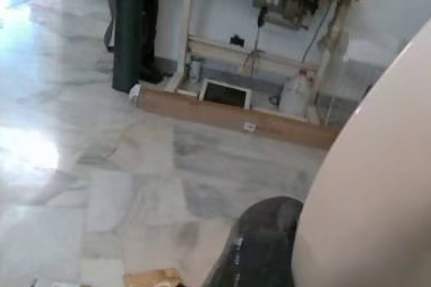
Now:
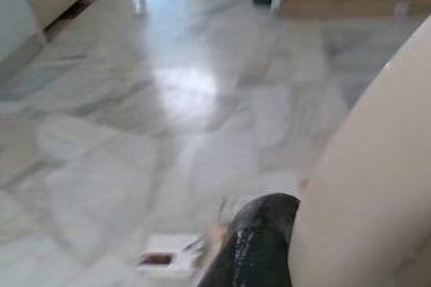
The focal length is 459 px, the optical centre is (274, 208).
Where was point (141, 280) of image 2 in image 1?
out of view
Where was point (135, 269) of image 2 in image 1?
out of view
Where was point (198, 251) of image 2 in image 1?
out of view
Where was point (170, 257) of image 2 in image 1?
out of view
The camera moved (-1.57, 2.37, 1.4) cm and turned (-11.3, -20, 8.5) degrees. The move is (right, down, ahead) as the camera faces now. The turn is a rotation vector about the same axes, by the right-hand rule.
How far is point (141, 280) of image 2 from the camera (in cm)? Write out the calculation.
Same point in image 1: out of view, so can't triangulate
Depth by eye ≈ 105.5 cm
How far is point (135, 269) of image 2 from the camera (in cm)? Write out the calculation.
Same point in image 1: out of view, so can't triangulate
Depth by eye ≈ 108.3 cm
